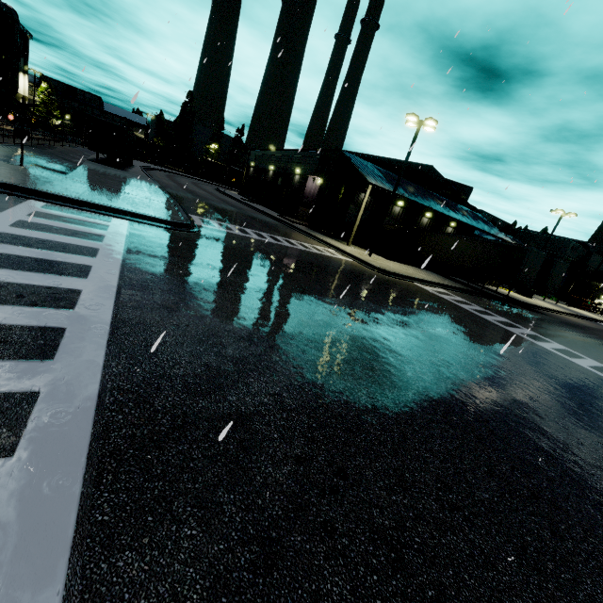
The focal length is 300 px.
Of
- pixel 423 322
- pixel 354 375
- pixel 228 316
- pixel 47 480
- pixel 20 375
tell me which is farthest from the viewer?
pixel 423 322

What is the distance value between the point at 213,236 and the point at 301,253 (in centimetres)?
500

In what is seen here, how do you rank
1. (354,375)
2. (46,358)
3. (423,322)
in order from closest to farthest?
1. (46,358)
2. (354,375)
3. (423,322)

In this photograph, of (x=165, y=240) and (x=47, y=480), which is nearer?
(x=47, y=480)

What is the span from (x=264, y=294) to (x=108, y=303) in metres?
3.84

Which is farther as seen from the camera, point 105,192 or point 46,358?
point 105,192

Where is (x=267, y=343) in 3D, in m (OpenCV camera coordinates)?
(-0.65, 0.79, 5.70)

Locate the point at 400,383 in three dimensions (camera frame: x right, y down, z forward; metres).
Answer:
(1.92, 1.60, 5.84)

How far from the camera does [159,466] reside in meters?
2.80

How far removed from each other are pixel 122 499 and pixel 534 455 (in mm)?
5900

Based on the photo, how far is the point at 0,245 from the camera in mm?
6102

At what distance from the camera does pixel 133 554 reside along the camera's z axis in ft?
7.03

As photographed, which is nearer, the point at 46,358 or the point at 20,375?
the point at 20,375

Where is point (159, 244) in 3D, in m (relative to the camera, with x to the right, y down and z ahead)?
(-4.57, -1.84, 9.72)

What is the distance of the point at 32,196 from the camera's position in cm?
1015

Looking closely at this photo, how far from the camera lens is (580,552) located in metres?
3.38

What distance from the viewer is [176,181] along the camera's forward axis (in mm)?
40938

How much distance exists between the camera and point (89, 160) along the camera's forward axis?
26.9m

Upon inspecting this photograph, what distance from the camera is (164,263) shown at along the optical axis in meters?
8.16

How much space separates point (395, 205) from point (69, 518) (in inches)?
1439

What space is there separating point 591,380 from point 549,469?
8.49 meters

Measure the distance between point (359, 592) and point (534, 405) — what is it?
6.63 m

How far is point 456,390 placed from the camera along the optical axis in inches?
249
